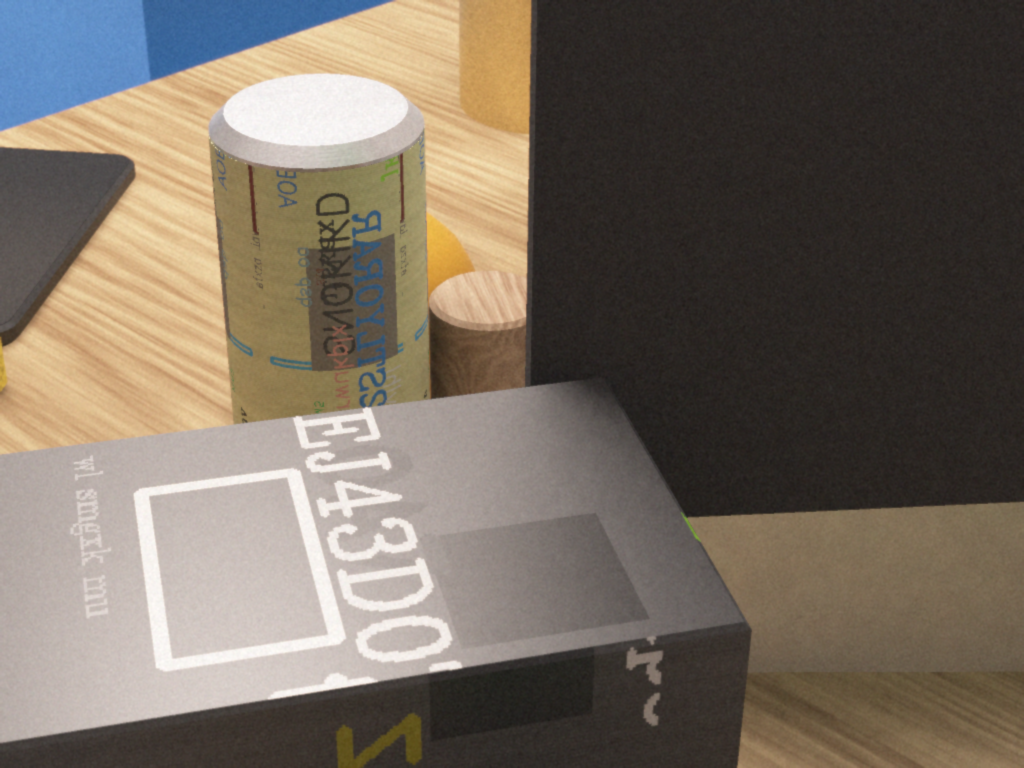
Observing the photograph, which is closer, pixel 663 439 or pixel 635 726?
pixel 635 726

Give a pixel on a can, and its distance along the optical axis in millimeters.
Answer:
(321,246), 419 millimeters

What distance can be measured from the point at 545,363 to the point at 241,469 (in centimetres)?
5.4

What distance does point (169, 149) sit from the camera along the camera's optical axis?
0.73 m

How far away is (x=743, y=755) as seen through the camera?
1.407 feet

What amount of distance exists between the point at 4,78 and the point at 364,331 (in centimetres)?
156.6

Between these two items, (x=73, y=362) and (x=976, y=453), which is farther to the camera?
(x=73, y=362)

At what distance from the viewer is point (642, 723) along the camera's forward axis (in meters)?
0.22

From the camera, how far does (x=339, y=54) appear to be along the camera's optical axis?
828 millimetres

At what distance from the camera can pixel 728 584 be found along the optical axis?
440 mm

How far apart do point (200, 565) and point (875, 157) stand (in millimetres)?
116

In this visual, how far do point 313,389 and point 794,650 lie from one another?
14.1cm

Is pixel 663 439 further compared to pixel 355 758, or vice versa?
pixel 663 439

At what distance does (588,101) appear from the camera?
252 mm

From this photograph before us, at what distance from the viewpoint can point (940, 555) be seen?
0.44 meters

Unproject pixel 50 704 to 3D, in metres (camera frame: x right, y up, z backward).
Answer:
(-0.054, -0.038, -0.205)

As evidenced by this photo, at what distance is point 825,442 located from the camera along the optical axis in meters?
0.29

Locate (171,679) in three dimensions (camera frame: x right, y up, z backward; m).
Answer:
(-0.041, -0.035, -0.209)
